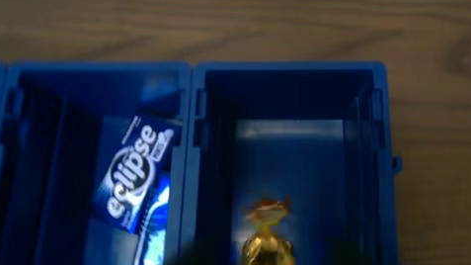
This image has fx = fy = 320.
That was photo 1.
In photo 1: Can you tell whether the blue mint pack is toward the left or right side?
left
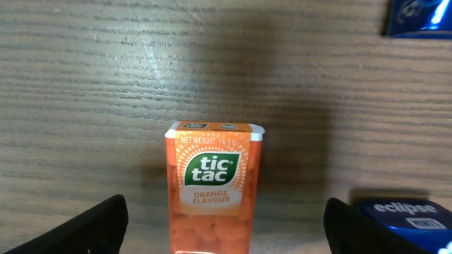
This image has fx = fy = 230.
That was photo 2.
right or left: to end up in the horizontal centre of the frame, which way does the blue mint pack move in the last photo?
left
